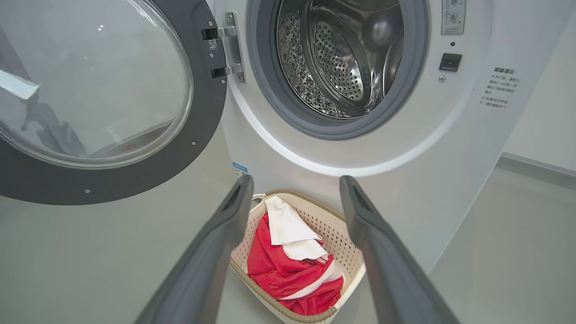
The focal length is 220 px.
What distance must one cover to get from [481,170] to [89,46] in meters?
0.535

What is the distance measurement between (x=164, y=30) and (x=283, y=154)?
1.018 ft

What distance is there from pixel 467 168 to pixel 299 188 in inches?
12.84

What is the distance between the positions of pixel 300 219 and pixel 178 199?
0.460 meters

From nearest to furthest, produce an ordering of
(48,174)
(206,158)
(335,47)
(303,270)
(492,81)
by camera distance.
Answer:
(492,81), (48,174), (303,270), (335,47), (206,158)

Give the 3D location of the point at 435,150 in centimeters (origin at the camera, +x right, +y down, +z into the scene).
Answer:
(21.0, -1.5, 30.8)

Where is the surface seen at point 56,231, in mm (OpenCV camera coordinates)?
(-702, 216, 645)

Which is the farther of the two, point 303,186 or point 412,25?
point 303,186

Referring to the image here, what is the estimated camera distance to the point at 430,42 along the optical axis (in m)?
0.265

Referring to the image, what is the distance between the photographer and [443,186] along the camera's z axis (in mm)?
328

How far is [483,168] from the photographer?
28.5 centimetres

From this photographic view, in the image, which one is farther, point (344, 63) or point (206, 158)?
point (206, 158)

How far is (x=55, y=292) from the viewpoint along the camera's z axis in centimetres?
49.1

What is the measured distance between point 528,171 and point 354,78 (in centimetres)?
73.1

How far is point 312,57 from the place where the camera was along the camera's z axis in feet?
2.334

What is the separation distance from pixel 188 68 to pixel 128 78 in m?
0.099

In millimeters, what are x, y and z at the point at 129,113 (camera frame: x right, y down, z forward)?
(-235, -71, 328)

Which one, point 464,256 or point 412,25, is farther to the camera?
point 464,256

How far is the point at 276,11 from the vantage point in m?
0.414

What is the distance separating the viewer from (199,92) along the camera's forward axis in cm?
41.6

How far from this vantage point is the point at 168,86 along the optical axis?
0.362 meters

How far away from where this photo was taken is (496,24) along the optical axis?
211 mm

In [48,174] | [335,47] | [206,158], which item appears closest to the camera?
[48,174]
